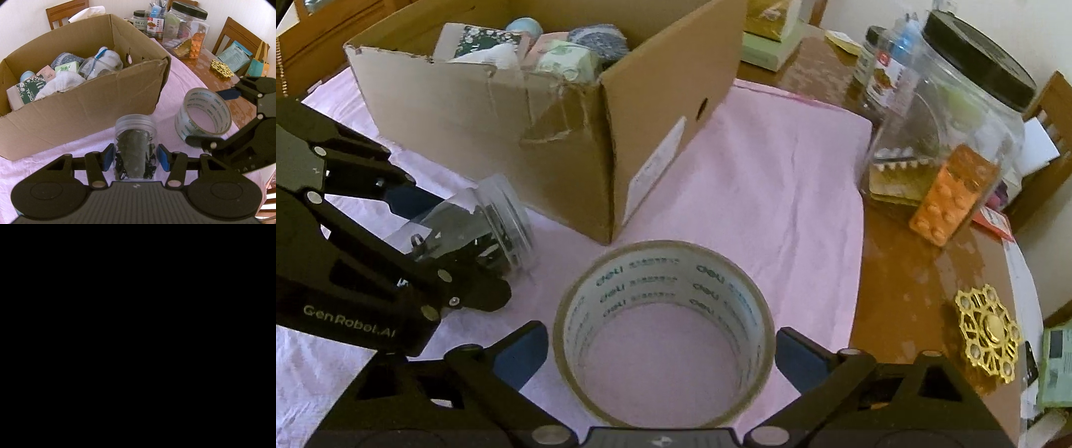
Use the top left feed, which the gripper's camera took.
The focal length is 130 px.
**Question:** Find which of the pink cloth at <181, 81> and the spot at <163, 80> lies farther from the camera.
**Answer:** pink cloth at <181, 81>

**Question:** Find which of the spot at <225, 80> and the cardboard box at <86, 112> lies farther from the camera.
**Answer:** spot at <225, 80>

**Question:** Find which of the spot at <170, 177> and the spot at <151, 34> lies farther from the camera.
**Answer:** spot at <151, 34>

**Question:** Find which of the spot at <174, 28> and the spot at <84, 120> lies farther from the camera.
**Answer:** spot at <174, 28>

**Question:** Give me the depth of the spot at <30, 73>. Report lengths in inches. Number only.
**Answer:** 7.7

